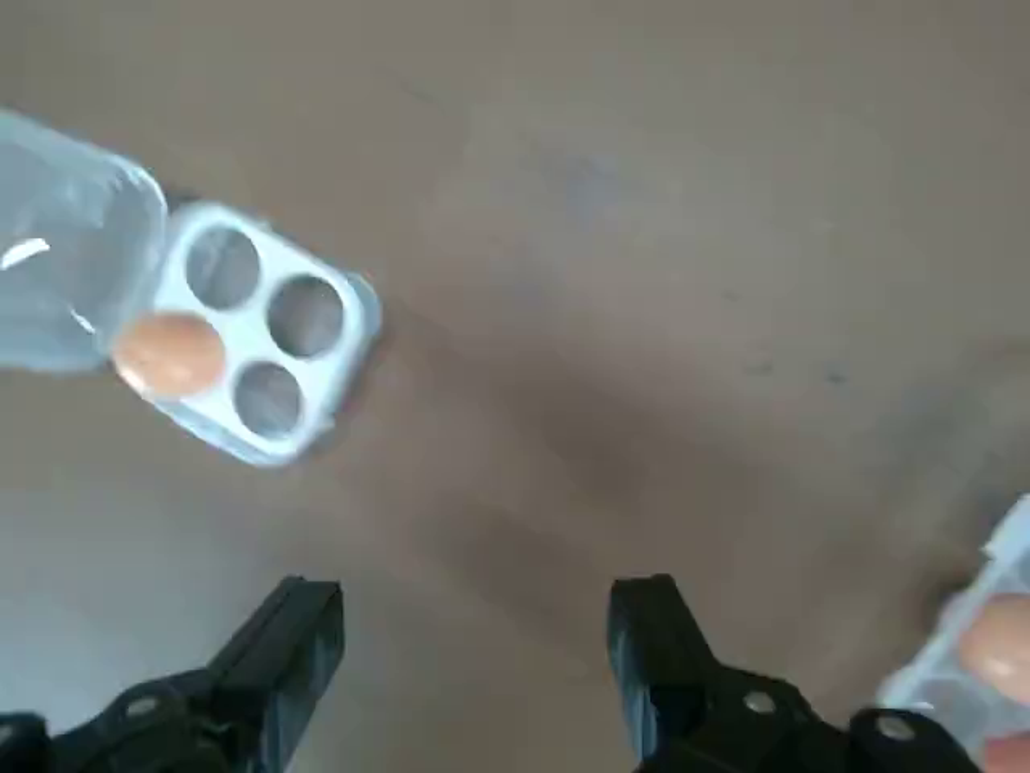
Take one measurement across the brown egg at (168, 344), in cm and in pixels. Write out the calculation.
Real size ≈ 4.0 cm
Opposite edges: (168, 313), (168, 398)
Size in pixels = 398 − 313 = 85 px
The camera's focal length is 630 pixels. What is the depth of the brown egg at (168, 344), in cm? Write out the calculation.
Distance from the camera = focal length × real size ÷ size in pixels = 630 × 4.0 ÷ 85 = 29.6 cm
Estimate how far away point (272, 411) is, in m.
0.31
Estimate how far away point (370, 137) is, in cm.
30.1
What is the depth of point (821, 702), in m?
0.32
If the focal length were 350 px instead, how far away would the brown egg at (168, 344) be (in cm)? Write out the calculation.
Distance from the camera = focal length × real size ÷ size in pixels = 350 × 4.0 ÷ 85 = 16.5 cm
